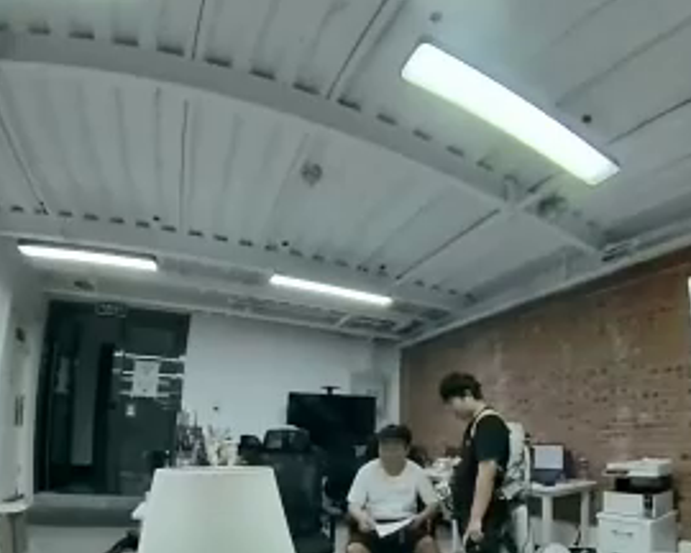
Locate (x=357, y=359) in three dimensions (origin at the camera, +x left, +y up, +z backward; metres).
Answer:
(-0.136, -1.143, -5.398)

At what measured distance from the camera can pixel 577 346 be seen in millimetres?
3026

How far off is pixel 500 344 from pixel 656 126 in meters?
2.728

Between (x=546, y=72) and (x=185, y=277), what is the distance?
4.023m

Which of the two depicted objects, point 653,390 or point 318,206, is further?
point 318,206

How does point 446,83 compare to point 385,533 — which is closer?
point 446,83

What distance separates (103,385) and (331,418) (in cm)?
290.9

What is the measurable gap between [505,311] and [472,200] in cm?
158.9

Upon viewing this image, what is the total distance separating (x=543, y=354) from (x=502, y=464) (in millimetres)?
2106

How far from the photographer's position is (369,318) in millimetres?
5273

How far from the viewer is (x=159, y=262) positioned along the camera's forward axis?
14.689 ft

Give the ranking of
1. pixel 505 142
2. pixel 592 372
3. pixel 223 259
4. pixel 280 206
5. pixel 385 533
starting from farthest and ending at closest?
pixel 223 259 → pixel 280 206 → pixel 592 372 → pixel 505 142 → pixel 385 533

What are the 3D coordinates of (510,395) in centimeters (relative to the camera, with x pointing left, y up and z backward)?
(-168.6, -119.2, -361.5)

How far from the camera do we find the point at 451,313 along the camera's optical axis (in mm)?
4834

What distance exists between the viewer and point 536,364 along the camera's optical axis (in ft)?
11.217

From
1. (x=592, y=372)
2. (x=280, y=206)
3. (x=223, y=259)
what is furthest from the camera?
(x=223, y=259)

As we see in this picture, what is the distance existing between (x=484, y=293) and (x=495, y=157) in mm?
2359

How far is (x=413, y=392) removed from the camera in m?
5.390

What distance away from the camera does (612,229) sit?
2.970 meters

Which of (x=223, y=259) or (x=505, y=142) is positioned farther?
(x=223, y=259)

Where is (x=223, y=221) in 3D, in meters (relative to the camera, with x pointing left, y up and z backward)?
(1.106, 0.517, -3.758)

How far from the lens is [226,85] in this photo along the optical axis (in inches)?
84.12

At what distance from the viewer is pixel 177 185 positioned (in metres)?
3.258
